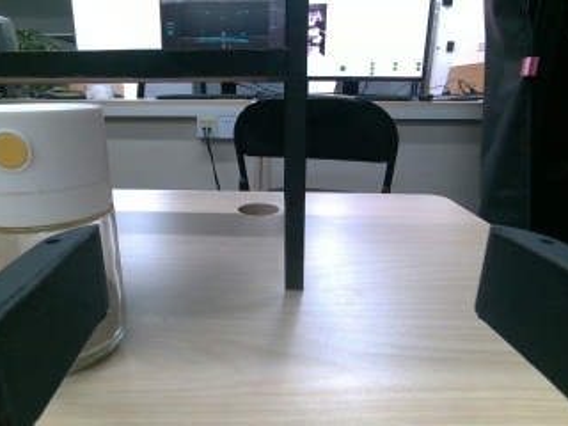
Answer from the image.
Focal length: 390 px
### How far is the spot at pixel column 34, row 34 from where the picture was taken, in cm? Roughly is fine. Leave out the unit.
370

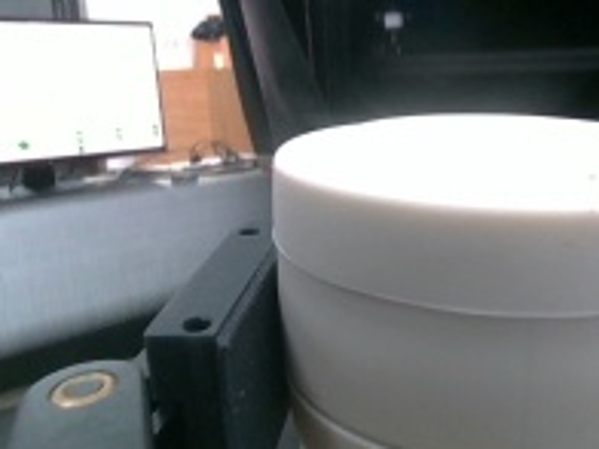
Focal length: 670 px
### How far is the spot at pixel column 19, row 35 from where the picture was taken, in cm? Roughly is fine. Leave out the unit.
169

